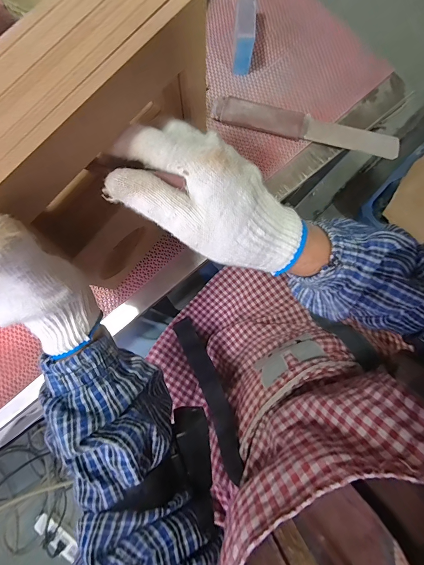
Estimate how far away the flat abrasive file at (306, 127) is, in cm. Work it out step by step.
Edges: (213, 107), (399, 150)
True size ≈ 28.4 cm
Apparent size = √((399 - 213)² + (150 - 107)²) = 191 px
Focal length ≈ 300 px
Distance from the camera = focal length × true size / apparent size = 300 × 28.4 / 191 = 44.6 cm
